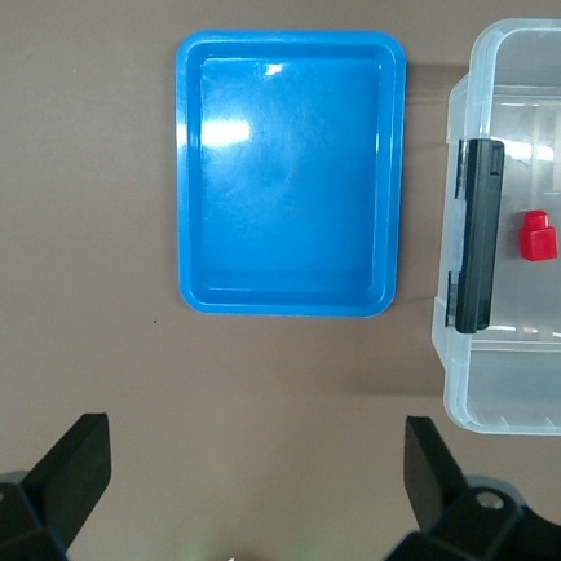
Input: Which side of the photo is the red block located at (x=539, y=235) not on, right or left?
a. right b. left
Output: b
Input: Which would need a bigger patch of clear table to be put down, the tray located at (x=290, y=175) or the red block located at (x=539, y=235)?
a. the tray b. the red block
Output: a
